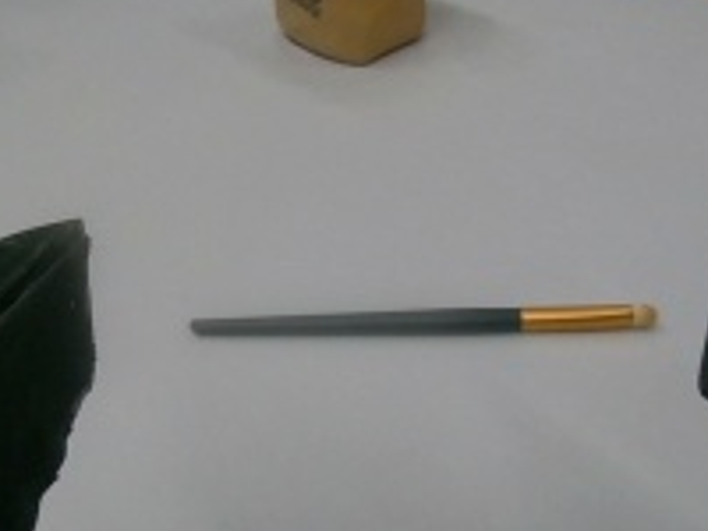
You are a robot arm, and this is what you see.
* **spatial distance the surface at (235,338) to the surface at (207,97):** 0.17 m
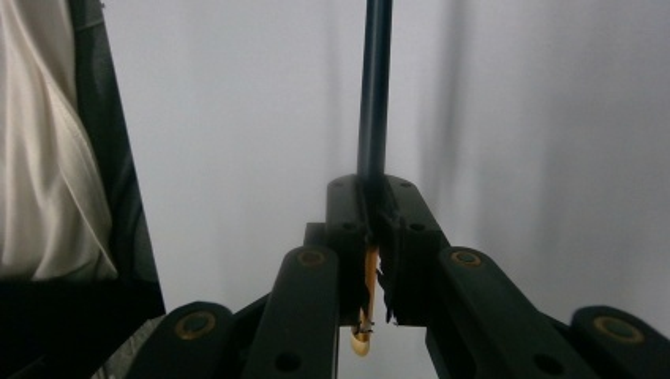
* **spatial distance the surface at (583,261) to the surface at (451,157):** 0.07 m
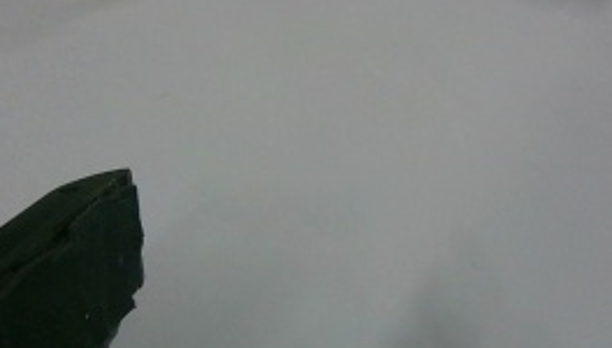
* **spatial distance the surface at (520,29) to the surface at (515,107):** 0.09 m
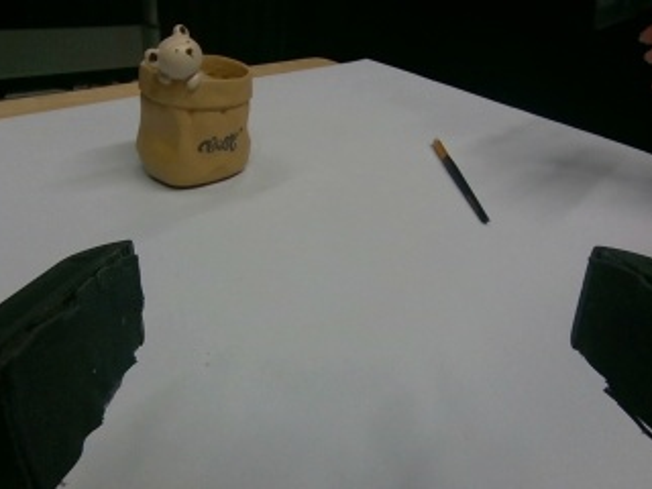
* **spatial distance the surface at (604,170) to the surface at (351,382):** 0.42 m
